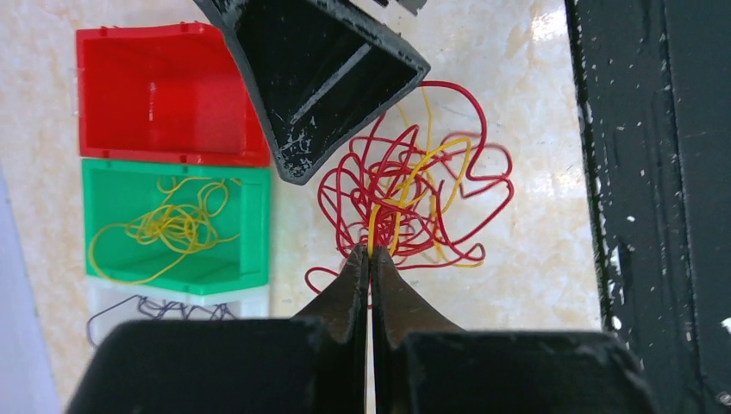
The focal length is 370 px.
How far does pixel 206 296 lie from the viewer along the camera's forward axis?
349 millimetres

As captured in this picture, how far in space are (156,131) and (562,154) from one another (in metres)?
0.43

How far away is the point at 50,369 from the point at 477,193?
0.63 m

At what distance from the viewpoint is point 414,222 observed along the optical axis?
14.51 inches

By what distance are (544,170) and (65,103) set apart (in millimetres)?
561

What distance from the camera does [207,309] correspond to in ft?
1.45

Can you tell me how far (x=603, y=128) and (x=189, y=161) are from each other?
0.36 m

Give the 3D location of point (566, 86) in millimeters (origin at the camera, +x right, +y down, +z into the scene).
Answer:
(169, -104, 321)

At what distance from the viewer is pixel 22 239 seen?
1.666 feet

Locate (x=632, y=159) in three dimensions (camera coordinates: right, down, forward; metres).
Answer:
(0.222, -0.040, 0.313)

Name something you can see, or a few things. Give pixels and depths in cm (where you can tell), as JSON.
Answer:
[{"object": "yellow cable", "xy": [371, 232]}, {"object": "red bin", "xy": [156, 96], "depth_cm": 42.3}, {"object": "green bin", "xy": [253, 224], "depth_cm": 37.0}]

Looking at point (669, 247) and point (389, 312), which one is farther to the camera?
point (669, 247)

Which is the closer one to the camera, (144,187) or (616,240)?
(616,240)

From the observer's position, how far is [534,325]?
0.35 m

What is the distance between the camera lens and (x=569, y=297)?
1.120 feet

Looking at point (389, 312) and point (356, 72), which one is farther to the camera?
point (356, 72)

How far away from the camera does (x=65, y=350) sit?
20.17 inches

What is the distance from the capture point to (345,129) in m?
0.15
